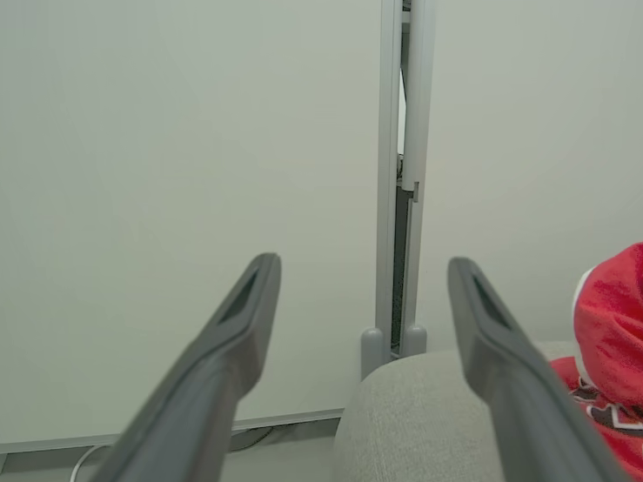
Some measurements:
How far is pixel (95, 76) away from pixel (538, 174), in millimeters?
roughly 684 mm

Please tell me the depth of pixel (358, 47) as seen from the camera. Report lengths in millimeters.
roughly 614 mm

Tell me how far into the scene pixel (632, 445) sits, measured from the camera. Report lengths in millimeters.
roughly 226 mm

Can you tell me whether pixel (237, 6) or pixel (441, 181) is closer to the camera?
pixel (237, 6)

What's the range from the camera to pixel (95, 76), in millimeters?
roughly 601 mm

